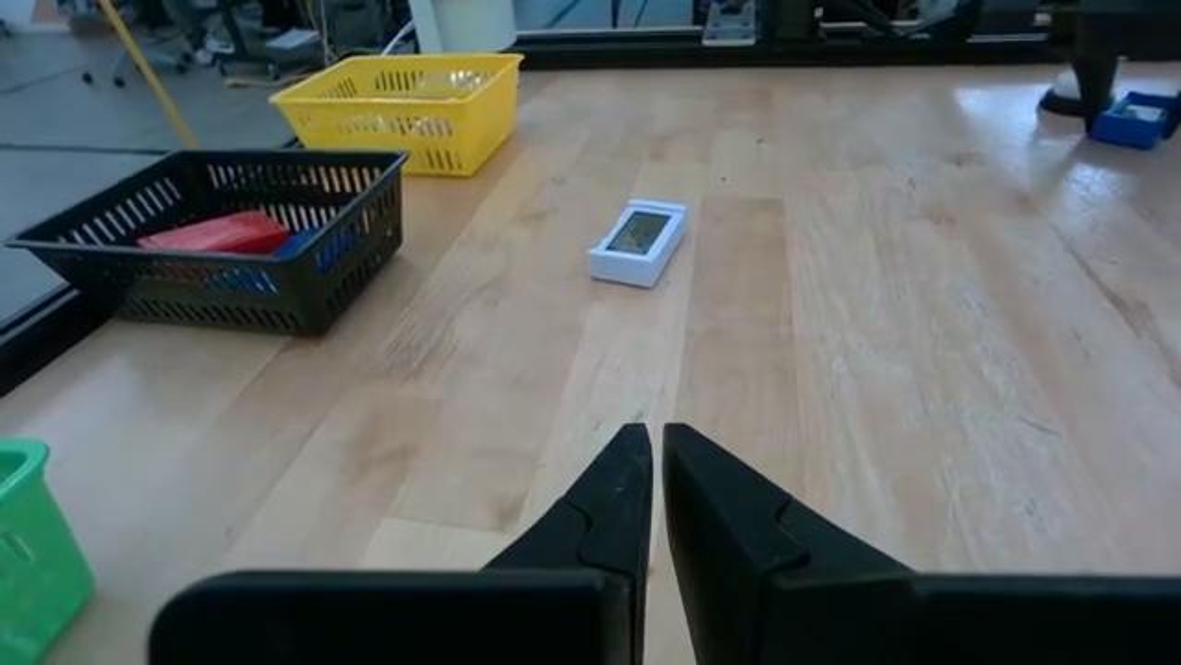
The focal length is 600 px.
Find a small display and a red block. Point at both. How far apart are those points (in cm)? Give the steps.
Small display: pixel (633, 241), depth ≈ 31.4 cm
Red block: pixel (244, 231), depth ≈ 31.4 cm
Offset across the image ≈ 20.6 cm
Depth offset = 31.4 - 31.4 = 0.0 cm
Straight-line distance = sqrt(offset across the image^2 + depth offset^2) = sqrt(20.6^2 + 0.0^2) = 20.6 cm
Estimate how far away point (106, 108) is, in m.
3.169
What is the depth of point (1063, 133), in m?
0.415
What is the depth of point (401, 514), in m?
0.205
